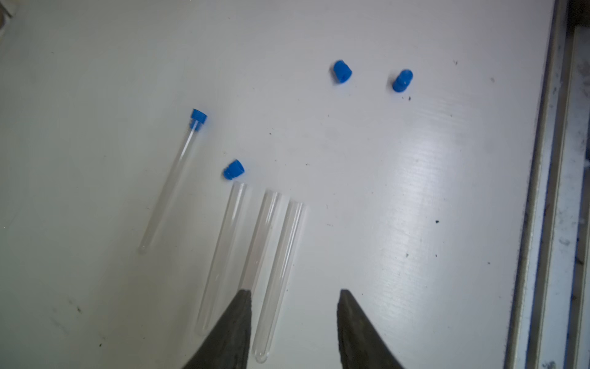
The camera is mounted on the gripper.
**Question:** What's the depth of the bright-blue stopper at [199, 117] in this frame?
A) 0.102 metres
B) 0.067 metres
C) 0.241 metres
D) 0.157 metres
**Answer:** C

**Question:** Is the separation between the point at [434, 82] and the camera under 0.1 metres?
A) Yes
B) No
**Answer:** B

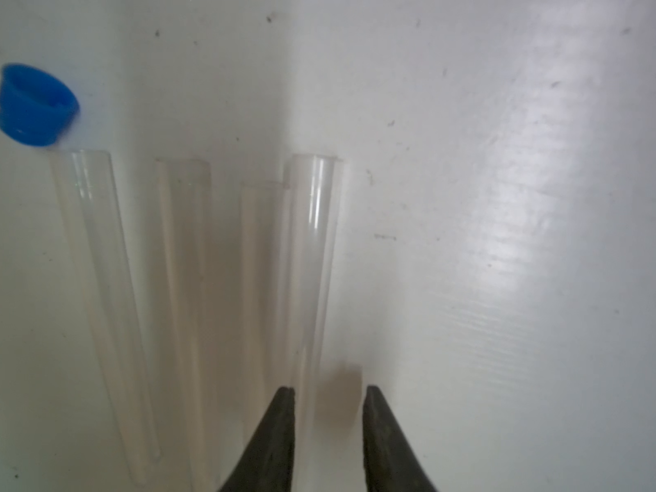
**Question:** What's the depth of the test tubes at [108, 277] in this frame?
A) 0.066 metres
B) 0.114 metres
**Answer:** B

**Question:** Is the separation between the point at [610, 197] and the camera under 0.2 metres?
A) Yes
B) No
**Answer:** A

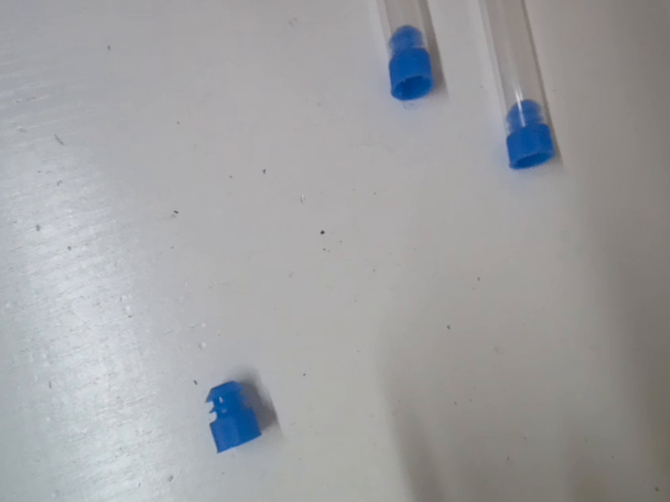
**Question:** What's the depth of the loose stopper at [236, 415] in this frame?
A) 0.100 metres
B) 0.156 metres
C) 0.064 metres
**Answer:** B

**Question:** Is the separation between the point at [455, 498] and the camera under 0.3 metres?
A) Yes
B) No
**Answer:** A

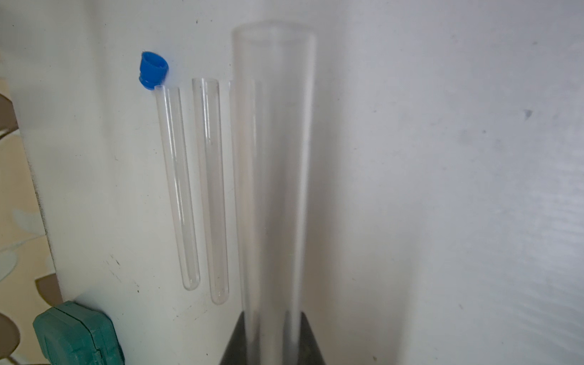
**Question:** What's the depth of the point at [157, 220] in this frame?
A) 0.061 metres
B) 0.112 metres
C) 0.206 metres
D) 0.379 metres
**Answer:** C

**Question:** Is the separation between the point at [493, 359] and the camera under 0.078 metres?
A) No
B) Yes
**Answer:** A

